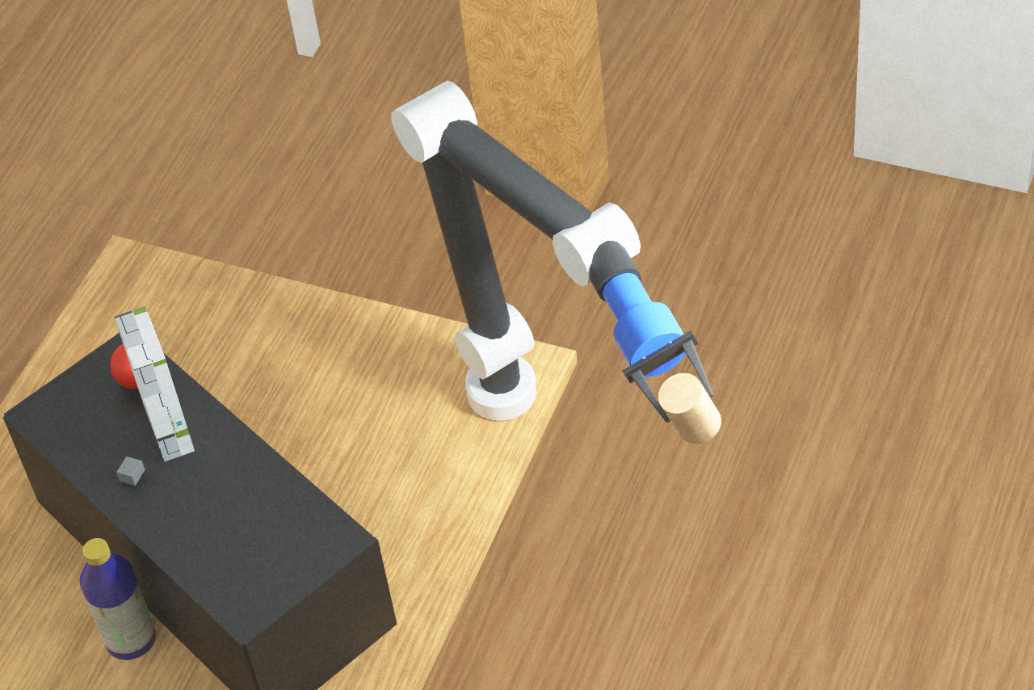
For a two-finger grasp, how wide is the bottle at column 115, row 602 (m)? 0.06 m
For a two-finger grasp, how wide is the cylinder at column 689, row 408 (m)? 0.05 m
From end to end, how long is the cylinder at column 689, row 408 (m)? 0.08 m
